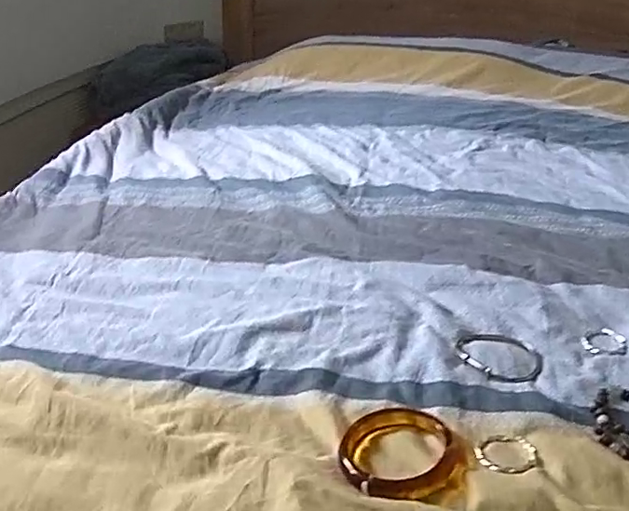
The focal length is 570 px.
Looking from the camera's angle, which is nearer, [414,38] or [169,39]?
[414,38]

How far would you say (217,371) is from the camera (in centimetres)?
44.5

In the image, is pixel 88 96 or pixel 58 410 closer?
pixel 58 410

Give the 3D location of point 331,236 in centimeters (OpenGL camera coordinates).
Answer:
(1.8, 2.1, -64.9)

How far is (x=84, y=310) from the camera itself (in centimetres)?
54.9

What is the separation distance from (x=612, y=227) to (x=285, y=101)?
34.99 inches

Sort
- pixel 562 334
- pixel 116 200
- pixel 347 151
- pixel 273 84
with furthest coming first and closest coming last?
pixel 273 84
pixel 347 151
pixel 116 200
pixel 562 334

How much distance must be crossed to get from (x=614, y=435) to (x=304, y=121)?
96.0 cm

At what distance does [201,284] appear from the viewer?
57.2 cm

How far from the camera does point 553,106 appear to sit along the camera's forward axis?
131.0 centimetres

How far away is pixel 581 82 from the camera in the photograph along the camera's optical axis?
4.678ft

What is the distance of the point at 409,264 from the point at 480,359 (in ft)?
0.536

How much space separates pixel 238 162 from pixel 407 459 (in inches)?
27.00

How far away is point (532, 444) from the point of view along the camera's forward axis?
1.143ft

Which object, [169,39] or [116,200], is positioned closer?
[116,200]

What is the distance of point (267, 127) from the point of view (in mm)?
1145

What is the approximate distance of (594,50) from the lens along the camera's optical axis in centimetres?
165.7

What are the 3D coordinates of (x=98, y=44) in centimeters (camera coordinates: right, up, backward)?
(-83.1, 81.7, -193.9)

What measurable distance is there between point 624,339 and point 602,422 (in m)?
0.127

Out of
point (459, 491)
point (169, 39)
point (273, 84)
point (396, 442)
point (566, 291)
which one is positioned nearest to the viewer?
point (459, 491)

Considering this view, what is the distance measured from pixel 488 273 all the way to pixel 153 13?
2.003 meters

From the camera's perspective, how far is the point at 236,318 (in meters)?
0.509

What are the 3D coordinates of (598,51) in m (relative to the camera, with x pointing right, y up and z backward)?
(0.865, 0.729, -1.656)
